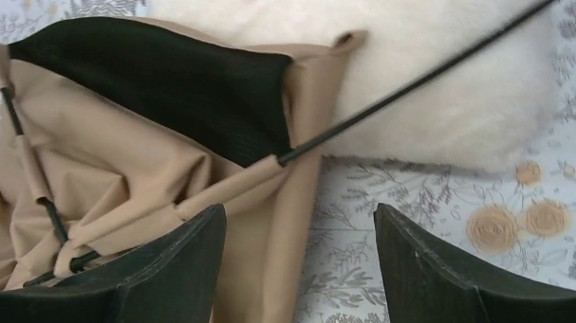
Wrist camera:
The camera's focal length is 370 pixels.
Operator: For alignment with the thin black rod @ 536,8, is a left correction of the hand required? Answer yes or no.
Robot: no
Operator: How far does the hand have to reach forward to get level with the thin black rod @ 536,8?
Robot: 5.5in
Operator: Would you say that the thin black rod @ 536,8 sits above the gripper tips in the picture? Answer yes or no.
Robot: yes
